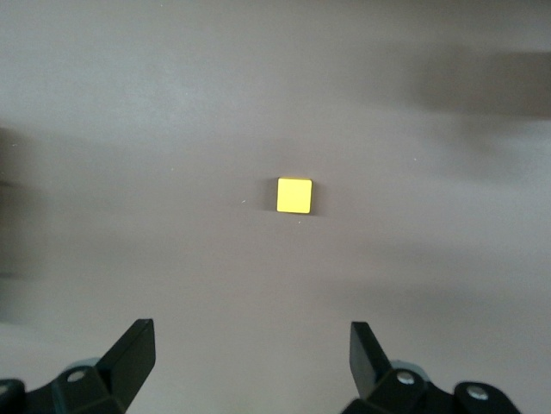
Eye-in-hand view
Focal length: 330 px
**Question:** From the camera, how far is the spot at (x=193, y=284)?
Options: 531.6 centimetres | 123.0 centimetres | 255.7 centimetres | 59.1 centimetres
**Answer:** 59.1 centimetres

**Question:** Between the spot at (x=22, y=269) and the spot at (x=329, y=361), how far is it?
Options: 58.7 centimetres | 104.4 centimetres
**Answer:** 58.7 centimetres

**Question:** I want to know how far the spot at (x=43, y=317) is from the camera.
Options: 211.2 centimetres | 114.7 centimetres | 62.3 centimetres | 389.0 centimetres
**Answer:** 62.3 centimetres

